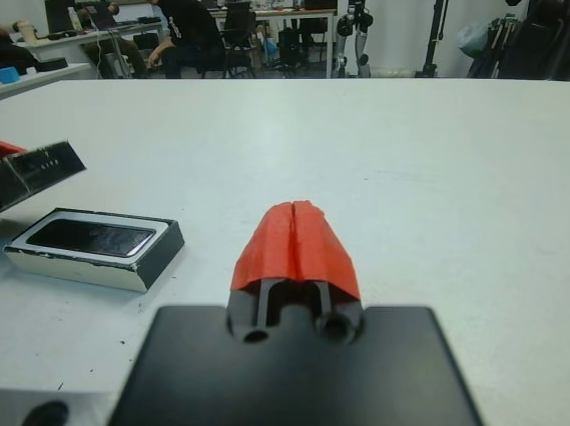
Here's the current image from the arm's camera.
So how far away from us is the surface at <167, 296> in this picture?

about 17.7 cm

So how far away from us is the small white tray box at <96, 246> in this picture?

about 18.8 cm

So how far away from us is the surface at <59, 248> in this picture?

about 18.9 cm

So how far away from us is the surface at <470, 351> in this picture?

about 13.6 cm

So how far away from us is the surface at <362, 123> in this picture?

about 44.0 cm

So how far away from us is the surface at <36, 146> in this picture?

about 42.6 cm

